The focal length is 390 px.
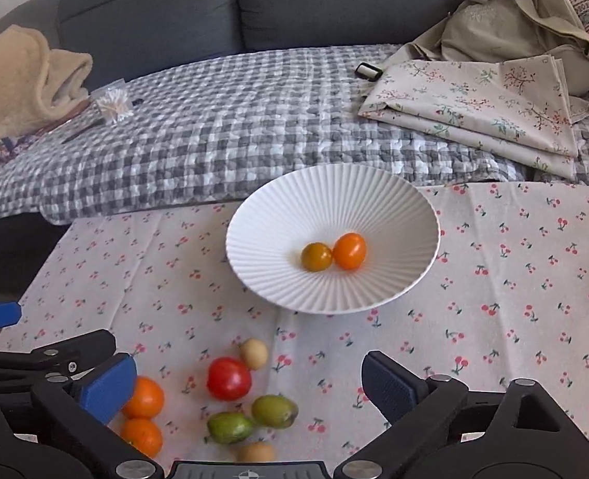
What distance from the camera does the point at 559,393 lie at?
248 mm

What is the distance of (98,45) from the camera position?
0.920 meters

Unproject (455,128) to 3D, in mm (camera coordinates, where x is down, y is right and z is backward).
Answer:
(-144, 210, -457)

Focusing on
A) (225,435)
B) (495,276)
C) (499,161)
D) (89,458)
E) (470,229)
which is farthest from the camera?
(499,161)

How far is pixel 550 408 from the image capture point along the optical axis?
0.070 meters

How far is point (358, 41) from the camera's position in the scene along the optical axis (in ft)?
2.639

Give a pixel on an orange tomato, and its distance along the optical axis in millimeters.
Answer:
[349,251], 385 millimeters

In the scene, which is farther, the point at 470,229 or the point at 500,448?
the point at 470,229

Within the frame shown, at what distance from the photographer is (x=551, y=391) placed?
25.2 centimetres

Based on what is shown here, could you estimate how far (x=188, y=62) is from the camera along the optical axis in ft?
2.992

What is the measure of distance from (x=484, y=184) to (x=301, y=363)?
29.4cm

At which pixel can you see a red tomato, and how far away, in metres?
(229, 379), 0.296 metres

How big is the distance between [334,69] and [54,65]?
0.793 m

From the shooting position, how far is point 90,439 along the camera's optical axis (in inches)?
2.28

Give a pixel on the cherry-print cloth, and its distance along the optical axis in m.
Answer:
(508, 321), 0.312 m

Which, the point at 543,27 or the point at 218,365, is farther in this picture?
the point at 543,27

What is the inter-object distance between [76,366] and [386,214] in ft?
1.114

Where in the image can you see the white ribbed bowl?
(275, 227)

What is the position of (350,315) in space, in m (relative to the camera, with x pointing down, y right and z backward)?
(0.070, 0.053, -0.354)

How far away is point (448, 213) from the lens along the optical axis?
42.1 centimetres

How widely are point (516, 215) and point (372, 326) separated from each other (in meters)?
0.220
